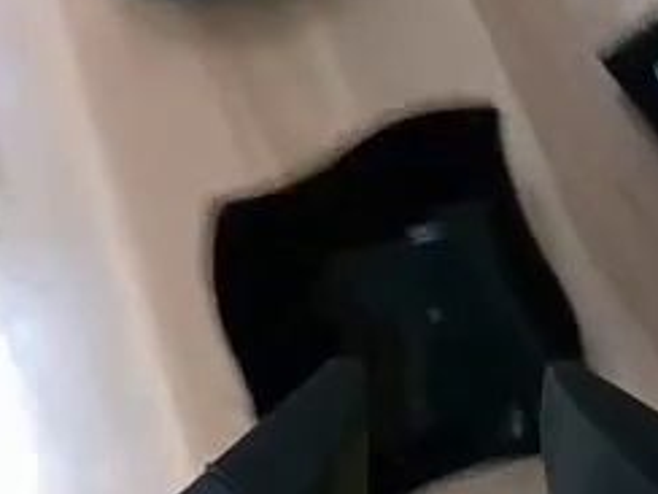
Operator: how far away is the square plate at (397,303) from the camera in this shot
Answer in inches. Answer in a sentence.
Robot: The estimated depth of the square plate at (397,303) from the camera is 9.3 in.
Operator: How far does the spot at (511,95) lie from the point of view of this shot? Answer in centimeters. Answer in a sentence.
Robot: Along the camera's viewing axis, the spot at (511,95) is 24.3 cm out.
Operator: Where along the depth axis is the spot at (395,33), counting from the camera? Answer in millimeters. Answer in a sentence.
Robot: The range from the camera to the spot at (395,33) is 262 mm.
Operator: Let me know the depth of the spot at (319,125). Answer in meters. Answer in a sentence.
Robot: The spot at (319,125) sits 0.270 m from the camera.
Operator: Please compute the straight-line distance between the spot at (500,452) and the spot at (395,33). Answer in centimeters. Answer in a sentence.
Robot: As the crow flies, the spot at (500,452) to the spot at (395,33) is 12.6 cm.
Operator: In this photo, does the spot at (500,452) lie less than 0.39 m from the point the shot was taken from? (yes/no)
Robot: Yes
